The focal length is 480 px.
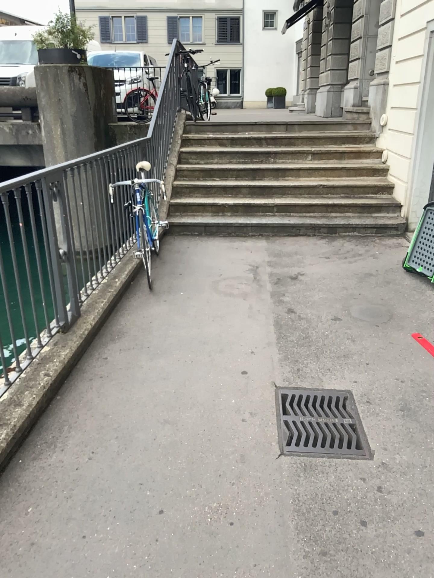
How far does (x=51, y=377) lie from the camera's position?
8.59 ft

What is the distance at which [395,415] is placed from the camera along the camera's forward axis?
8.05ft

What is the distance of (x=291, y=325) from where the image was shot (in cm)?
347

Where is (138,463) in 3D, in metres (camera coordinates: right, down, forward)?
(-0.35, 0.80, 2.15)

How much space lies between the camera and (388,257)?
15.8 ft

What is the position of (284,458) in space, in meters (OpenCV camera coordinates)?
(0.31, 0.80, 2.18)

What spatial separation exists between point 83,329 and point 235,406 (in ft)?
3.77

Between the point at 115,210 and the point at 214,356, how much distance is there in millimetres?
1852

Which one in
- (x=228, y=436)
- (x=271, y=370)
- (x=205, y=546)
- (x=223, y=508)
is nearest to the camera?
(x=205, y=546)

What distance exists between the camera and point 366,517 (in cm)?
186

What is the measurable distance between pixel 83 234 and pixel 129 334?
0.77m

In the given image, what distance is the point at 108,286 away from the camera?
147 inches

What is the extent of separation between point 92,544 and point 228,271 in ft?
10.0

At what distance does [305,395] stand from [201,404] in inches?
23.0

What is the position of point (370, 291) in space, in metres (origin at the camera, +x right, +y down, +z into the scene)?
(1.29, 0.07, 4.02)

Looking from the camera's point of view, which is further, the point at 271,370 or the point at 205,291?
the point at 205,291

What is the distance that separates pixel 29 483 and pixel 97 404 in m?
0.58

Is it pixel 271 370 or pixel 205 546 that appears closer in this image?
pixel 205 546

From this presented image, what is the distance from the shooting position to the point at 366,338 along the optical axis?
128 inches

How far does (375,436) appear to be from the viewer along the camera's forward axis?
2.31m

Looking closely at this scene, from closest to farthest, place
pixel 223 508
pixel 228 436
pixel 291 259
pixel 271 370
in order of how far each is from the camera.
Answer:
1. pixel 223 508
2. pixel 228 436
3. pixel 271 370
4. pixel 291 259

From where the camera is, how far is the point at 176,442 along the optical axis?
228 centimetres
